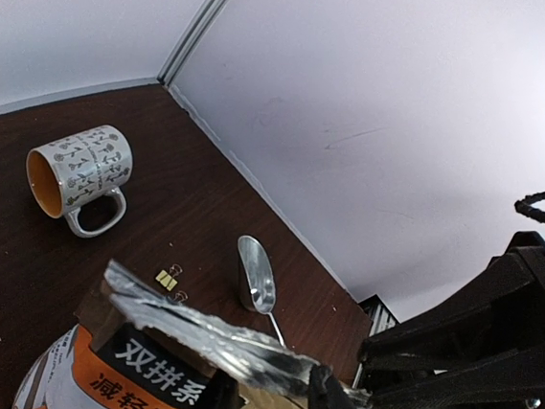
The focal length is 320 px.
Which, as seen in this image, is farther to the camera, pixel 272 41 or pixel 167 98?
pixel 167 98

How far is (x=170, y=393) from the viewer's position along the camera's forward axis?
103mm

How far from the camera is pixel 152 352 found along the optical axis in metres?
0.10

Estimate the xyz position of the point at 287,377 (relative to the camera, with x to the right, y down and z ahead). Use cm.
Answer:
(0.5, 5.4, 9.0)

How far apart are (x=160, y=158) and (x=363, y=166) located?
1.229ft

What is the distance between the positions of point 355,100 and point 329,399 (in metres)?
0.57

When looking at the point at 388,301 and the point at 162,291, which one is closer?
the point at 162,291

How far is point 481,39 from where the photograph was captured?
42.3 centimetres

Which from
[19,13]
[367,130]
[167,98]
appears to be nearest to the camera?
[19,13]

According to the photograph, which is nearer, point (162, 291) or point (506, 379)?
point (506, 379)

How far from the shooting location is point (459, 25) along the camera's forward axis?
1.413 ft

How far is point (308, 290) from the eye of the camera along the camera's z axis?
0.57m

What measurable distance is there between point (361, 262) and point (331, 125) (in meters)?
0.30

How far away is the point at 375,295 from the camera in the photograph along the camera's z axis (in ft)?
2.27

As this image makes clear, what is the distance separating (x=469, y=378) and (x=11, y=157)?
50.6cm

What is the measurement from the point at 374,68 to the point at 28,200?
58.0 cm

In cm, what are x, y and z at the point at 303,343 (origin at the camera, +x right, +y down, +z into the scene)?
(5.0, 22.5, 49.0)

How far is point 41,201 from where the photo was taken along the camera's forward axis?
33.4 centimetres

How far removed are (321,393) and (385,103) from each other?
557 mm

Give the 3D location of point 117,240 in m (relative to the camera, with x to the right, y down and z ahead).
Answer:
(-0.203, 0.047, 0.387)

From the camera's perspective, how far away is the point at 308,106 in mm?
604

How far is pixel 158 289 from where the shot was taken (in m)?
0.39

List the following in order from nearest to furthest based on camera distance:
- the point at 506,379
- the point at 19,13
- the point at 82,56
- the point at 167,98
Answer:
1. the point at 506,379
2. the point at 19,13
3. the point at 82,56
4. the point at 167,98
